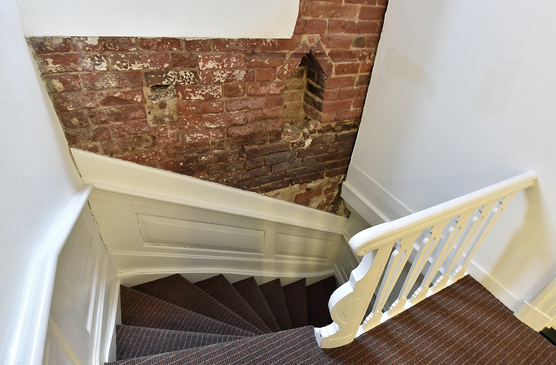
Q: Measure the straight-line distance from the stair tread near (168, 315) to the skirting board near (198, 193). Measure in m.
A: Approximately 0.557 m.
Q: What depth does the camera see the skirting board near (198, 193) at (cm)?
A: I'd say 161.0 cm.
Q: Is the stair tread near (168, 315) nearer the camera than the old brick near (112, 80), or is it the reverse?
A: The old brick is closest.
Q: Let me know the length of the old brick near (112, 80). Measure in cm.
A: 20.8 cm.
